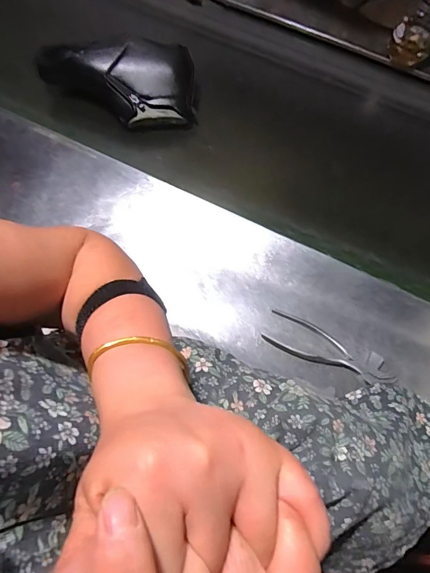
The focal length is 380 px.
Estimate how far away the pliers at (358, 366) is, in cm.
55.3
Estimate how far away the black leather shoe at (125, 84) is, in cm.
68.9
